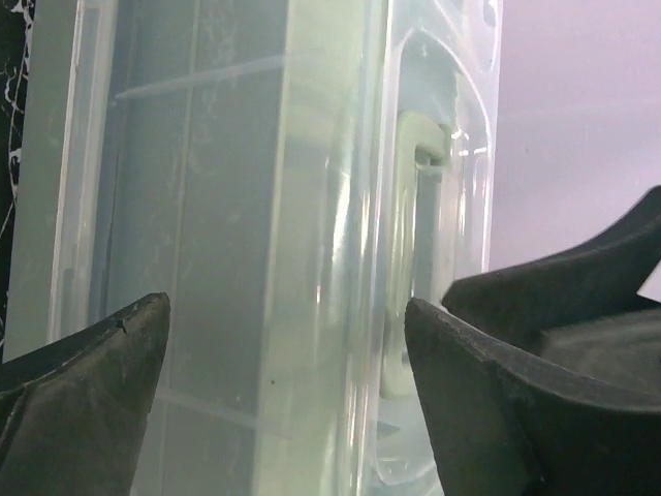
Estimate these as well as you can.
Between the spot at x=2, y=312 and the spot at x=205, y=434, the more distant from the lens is the spot at x=2, y=312.
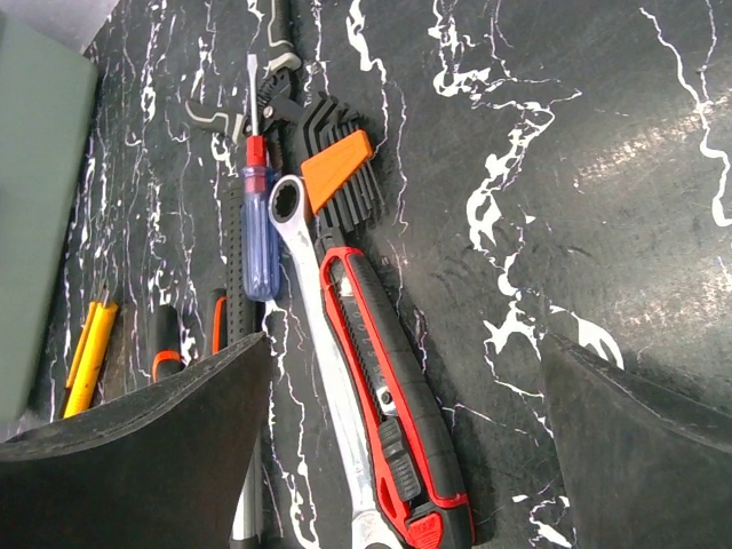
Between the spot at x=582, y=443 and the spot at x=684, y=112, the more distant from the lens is the spot at x=684, y=112.
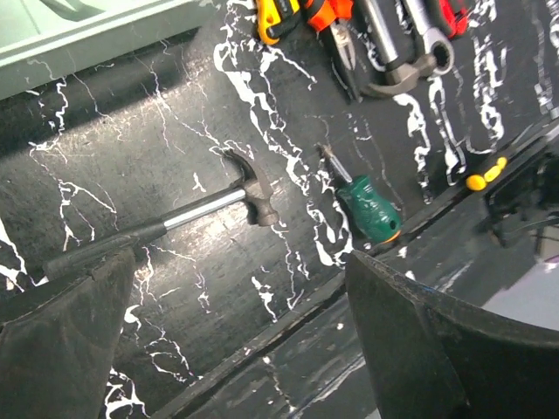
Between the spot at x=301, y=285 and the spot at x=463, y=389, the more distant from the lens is the spot at x=301, y=285.
